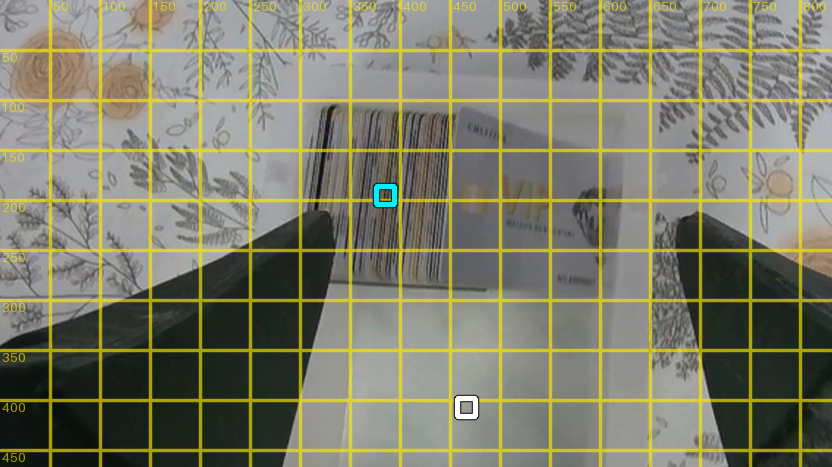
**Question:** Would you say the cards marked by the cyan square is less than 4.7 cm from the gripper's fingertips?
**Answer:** no

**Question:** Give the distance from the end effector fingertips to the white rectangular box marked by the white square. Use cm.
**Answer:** 13.4

